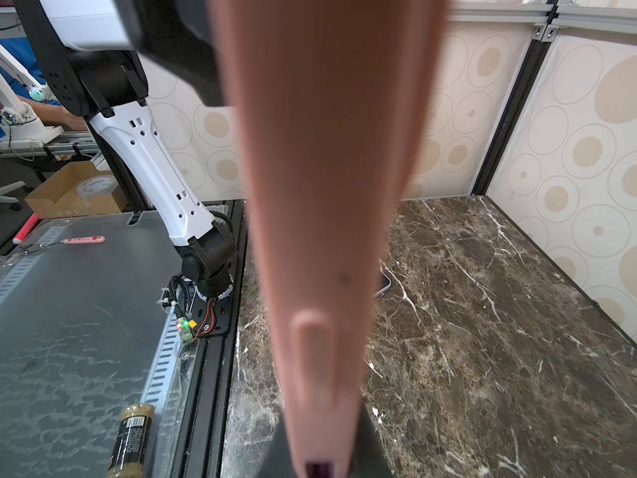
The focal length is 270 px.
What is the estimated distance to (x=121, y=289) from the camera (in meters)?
0.557

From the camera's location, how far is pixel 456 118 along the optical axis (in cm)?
72.3

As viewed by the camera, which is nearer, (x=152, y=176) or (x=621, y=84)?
(x=152, y=176)

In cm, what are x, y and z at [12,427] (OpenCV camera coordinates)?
(-42.7, 24.6, 38.8)

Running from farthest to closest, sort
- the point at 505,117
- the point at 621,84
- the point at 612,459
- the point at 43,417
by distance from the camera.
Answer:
the point at 505,117 → the point at 621,84 → the point at 43,417 → the point at 612,459

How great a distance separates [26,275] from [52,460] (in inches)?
15.90

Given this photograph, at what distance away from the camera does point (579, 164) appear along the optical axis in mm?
570

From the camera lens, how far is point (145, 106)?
37.2cm

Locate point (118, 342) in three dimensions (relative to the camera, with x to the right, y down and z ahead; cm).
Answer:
(-34.7, 16.9, 47.5)

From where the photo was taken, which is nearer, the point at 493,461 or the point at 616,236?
the point at 493,461

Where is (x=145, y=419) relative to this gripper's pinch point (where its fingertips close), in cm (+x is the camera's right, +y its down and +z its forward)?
(-23.3, 17.6, 27.1)

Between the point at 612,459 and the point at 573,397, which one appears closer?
the point at 612,459

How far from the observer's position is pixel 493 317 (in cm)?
50.9

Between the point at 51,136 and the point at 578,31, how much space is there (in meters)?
1.582

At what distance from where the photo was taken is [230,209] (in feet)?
2.461

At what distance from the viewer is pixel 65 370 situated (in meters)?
0.443

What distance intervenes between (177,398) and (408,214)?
637 millimetres

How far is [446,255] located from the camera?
0.626m

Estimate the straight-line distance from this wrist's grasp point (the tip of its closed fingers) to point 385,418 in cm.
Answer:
36.8

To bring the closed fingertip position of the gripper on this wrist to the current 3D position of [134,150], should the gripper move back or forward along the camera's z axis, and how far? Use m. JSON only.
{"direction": "forward", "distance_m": 0.272}

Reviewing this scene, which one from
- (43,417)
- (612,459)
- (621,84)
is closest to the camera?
(612,459)

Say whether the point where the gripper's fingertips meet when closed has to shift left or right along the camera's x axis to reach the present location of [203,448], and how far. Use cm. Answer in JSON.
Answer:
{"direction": "left", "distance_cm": 15.7}

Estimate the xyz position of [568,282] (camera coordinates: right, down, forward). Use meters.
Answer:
(0.544, 0.088, 0.567)

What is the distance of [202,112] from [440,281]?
25.83 inches

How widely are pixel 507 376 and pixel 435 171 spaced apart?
0.562 m

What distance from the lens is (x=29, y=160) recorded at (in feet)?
3.335

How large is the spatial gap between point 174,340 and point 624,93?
929mm
